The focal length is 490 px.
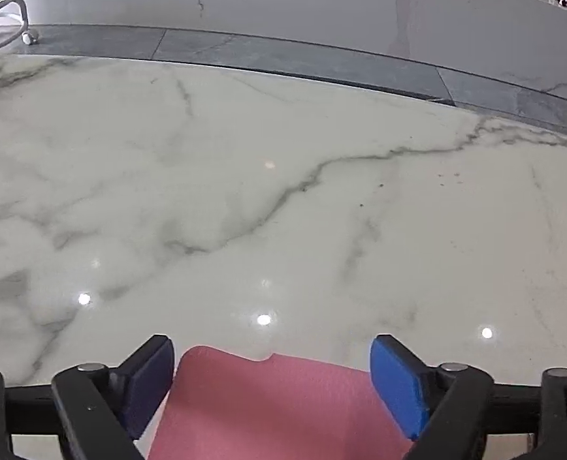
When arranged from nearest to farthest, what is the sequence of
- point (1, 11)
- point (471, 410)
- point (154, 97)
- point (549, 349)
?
1. point (471, 410)
2. point (549, 349)
3. point (154, 97)
4. point (1, 11)

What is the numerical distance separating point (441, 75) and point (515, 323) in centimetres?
123.2

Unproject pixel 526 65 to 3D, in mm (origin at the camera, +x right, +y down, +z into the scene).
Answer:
(746, -504, 1306)

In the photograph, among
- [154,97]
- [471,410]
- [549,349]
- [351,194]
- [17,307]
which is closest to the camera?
[471,410]

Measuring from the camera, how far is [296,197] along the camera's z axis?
0.258m

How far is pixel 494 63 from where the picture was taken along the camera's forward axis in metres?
1.311

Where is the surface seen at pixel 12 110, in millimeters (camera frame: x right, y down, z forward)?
(-179, -79, 280)

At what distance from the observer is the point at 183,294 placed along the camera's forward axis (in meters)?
0.205

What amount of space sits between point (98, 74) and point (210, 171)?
0.134 metres

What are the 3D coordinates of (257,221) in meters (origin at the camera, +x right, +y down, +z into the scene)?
(-0.013, -0.004, 0.241)

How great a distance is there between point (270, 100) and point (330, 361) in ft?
0.628

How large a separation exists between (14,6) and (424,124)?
1.255m

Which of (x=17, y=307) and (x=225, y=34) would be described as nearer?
(x=17, y=307)

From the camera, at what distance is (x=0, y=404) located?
0.078m

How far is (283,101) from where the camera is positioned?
321 mm

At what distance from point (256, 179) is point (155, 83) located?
0.384 ft

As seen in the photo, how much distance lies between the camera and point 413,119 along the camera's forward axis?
330 mm

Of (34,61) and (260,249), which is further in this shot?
(34,61)

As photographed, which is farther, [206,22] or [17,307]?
[206,22]

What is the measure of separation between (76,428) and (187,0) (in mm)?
1326

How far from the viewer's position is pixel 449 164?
300 mm

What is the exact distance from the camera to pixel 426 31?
125.5 cm

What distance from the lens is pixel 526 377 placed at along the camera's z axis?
0.198 m
